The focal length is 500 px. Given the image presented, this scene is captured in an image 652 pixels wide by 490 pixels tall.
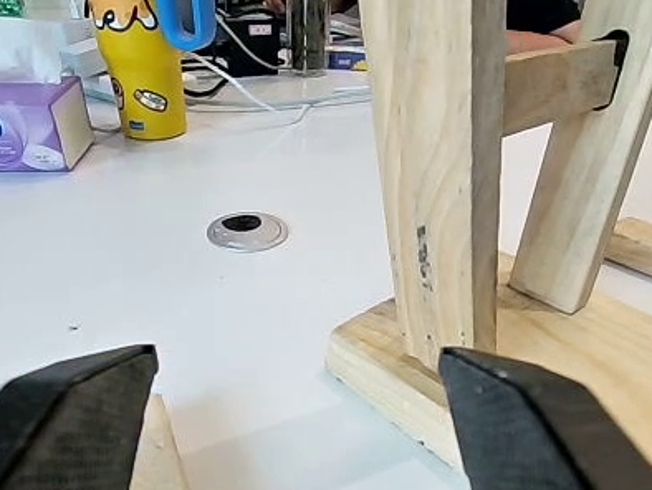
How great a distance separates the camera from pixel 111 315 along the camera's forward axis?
0.270m

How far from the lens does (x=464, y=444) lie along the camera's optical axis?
0.277 ft

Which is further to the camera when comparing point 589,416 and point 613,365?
point 613,365

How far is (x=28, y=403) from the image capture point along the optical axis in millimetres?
62

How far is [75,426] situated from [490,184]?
13.5cm

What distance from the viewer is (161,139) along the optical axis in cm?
53.7

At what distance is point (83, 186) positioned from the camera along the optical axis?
1.398 ft

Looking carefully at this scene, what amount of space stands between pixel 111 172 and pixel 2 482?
0.444 meters

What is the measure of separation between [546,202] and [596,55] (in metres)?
0.064

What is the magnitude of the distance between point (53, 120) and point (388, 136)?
1.233ft

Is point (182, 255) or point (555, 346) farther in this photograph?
point (182, 255)

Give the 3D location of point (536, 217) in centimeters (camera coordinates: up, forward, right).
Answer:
(1.2, 25.9, 10.3)

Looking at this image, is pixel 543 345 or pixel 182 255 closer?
pixel 543 345

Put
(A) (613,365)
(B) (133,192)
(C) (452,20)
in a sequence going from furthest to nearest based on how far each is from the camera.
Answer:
(B) (133,192) → (A) (613,365) → (C) (452,20)

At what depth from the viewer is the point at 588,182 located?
0.243 meters

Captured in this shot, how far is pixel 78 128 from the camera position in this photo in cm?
48.4

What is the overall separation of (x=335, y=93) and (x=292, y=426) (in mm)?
575

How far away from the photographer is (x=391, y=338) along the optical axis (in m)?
0.228

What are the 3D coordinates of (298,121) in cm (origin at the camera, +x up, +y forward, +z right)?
(13.9, 60.7, -3.3)

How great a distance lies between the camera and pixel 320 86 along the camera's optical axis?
29.08 inches

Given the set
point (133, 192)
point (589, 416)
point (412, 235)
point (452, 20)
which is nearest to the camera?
point (589, 416)

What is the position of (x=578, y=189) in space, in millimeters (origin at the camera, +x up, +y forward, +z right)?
(24, 246, 115)

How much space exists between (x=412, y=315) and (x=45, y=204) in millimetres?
328
